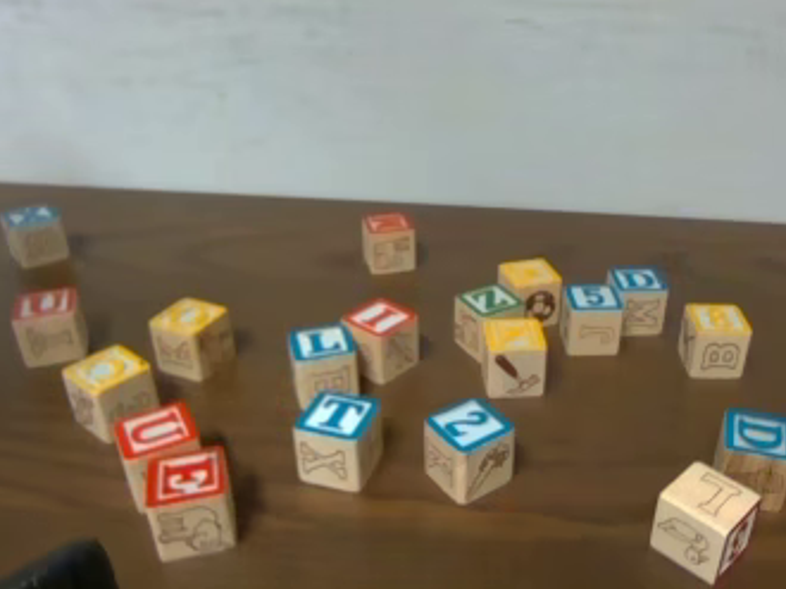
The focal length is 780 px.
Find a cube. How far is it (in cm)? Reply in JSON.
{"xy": [708, 506], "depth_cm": 30.1}
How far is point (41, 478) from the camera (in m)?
0.34
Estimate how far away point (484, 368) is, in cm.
41.2
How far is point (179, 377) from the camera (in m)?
0.41
